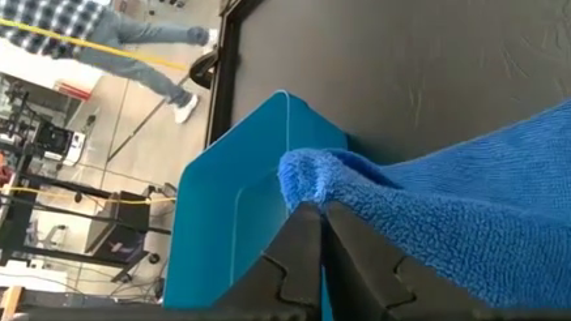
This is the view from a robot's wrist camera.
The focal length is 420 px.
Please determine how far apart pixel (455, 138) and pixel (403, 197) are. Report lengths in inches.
7 inches

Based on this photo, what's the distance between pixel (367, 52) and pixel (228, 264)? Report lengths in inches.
10 inches

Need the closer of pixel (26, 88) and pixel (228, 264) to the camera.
pixel (228, 264)

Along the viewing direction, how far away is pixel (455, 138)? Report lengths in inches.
10 inches

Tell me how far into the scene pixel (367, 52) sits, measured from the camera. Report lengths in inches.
14 inches

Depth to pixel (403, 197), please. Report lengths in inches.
4 inches

